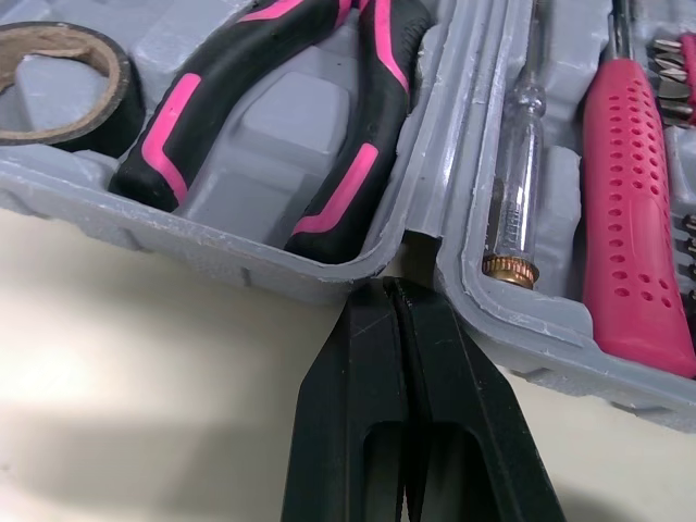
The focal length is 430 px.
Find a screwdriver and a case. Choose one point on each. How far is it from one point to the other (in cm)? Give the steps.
Screwdriver: pixel (632, 298), depth ≈ 9.1 cm
Case: pixel (276, 146), depth ≈ 10.5 cm
Gap in the image plane ≈ 8.7 cm
Depth gap = 10.5 − 9.1 = 1.4 cm
Total distance = √(gap in the image plane² + depth gap²) = √(8.7² + 1.4²) = 8.8 cm
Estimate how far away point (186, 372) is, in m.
0.09
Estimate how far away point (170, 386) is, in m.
0.09
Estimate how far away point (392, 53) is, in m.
0.12
